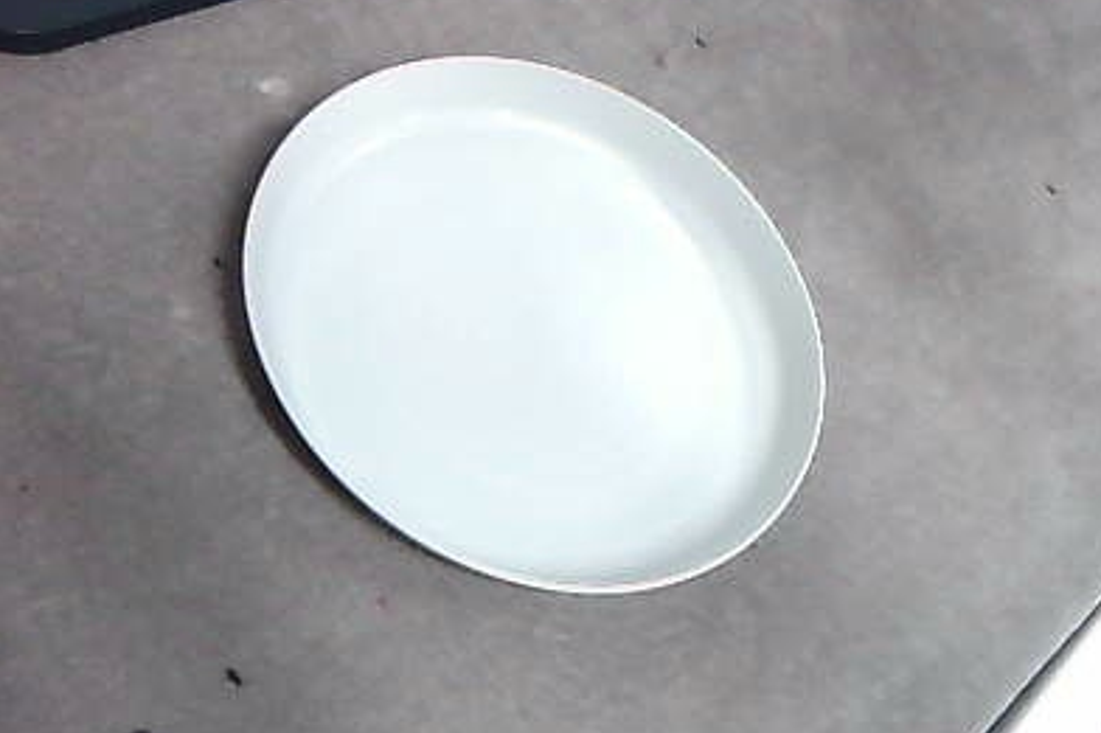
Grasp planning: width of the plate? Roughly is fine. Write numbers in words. One hundred eighty-six millimetres
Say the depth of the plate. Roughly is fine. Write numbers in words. Four hundred three millimetres
